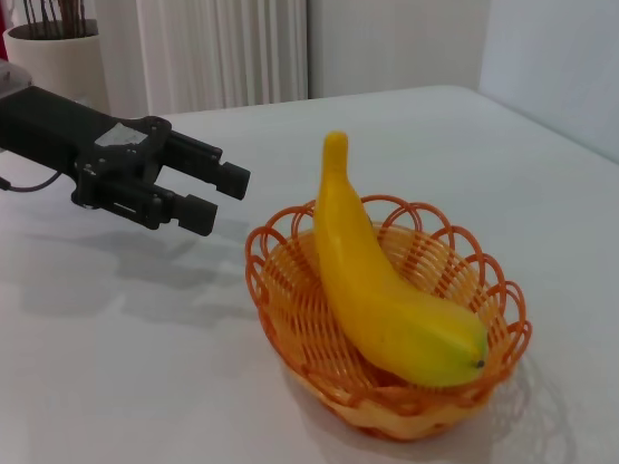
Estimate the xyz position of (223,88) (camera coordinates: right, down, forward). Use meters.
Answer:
(-0.226, -0.377, 1.786)

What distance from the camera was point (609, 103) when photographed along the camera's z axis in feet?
1.893

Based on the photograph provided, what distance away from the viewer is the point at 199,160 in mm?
424

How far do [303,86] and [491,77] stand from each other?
1160 millimetres

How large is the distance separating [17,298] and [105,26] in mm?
1544

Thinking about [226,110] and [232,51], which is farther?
[232,51]

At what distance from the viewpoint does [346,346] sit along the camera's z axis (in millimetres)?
348

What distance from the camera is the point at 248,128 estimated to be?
25.89 inches

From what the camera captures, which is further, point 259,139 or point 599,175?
point 259,139

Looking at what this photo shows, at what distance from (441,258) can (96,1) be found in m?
1.620

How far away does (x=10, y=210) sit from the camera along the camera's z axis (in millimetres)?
504

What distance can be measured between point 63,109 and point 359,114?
36.5 centimetres

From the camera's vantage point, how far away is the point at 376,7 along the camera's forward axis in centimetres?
144.6

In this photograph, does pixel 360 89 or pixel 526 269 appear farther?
pixel 360 89

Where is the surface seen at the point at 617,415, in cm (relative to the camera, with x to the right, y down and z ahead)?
(14.0, 8.3, 30.8)

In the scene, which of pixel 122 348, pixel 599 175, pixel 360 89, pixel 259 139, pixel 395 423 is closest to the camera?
pixel 395 423

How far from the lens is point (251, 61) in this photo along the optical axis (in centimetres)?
176.2

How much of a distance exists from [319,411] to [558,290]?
174 mm

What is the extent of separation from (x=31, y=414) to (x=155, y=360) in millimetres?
61

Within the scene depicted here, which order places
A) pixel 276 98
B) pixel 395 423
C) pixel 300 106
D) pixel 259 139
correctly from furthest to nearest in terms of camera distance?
pixel 276 98 → pixel 300 106 → pixel 259 139 → pixel 395 423

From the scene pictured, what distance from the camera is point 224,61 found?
1.750 m

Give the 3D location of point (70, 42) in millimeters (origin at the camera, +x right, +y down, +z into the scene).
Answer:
(-655, -519, 1883)

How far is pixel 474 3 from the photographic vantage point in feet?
3.614
